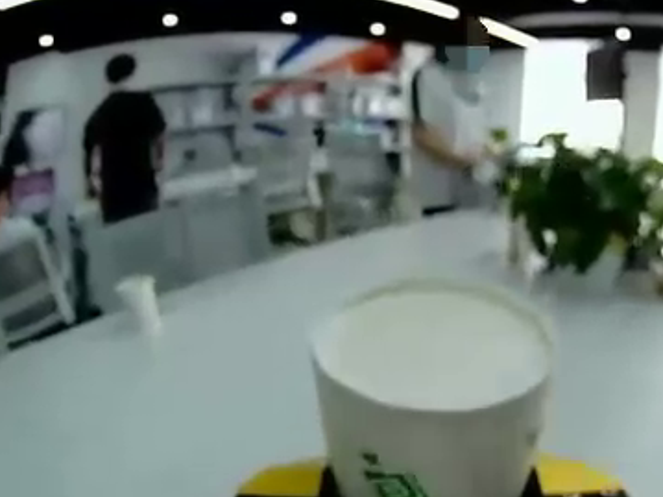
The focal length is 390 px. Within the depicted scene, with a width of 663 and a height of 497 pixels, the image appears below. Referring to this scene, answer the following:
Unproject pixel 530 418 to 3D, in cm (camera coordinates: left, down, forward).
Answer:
(-3.8, 3.3, 6.5)

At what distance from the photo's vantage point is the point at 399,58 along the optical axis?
5633 mm

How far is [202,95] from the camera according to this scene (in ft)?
14.509

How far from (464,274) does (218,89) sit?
181.10 inches

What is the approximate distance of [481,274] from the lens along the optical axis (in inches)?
29.78

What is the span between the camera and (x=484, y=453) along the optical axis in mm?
63

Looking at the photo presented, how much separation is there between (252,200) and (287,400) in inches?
24.25

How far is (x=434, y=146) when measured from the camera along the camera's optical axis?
1350 mm

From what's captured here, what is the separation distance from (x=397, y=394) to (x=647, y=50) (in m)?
5.927

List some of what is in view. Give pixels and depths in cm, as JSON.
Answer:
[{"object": "small white cup", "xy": [139, 302], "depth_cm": 64.0}, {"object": "large white table", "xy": [157, 431], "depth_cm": 40.4}, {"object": "potted plant", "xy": [595, 206], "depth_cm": 54.8}]

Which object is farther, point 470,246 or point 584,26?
point 584,26

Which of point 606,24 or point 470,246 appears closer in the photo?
point 470,246

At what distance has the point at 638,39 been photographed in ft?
11.639

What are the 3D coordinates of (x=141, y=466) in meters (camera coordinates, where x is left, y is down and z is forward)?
(0.224, 0.223, 0.349)

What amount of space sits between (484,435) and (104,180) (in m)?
2.301

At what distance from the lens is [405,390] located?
67mm

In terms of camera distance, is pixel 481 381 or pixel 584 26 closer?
pixel 481 381

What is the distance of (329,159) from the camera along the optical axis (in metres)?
2.825
